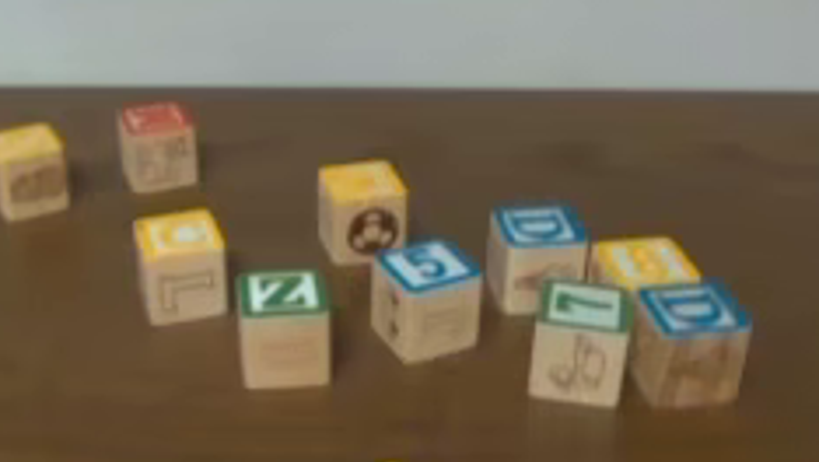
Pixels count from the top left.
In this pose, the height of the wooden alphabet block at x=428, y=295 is three centimetres.
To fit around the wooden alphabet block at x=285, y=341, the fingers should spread three centimetres.
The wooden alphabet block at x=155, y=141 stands three centimetres high.
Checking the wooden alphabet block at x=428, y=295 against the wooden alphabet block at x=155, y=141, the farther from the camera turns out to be the wooden alphabet block at x=155, y=141.
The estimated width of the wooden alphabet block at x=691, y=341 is four centimetres.
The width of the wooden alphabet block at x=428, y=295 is four centimetres.
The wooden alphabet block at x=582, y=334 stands three centimetres high.
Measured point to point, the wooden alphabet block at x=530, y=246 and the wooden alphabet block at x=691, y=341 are seven centimetres apart.
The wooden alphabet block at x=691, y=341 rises three centimetres from the tabletop.
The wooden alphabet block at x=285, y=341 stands three centimetres high.
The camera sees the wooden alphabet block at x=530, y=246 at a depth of forty-two centimetres.
